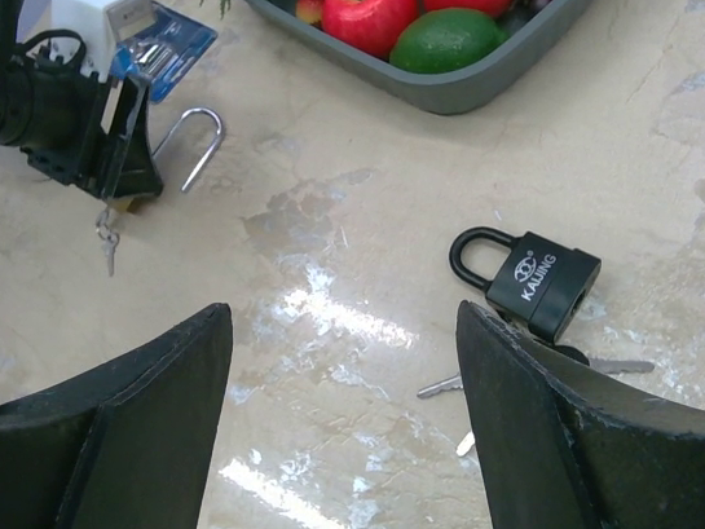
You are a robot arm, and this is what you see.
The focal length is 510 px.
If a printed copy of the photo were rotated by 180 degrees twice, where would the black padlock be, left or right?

Right

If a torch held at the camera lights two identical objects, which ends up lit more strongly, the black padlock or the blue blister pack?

The black padlock

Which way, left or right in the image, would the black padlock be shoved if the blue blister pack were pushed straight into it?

Right

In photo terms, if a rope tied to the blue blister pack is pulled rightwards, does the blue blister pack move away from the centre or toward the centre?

Toward the centre

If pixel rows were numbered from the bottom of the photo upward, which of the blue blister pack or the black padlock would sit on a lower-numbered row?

The black padlock

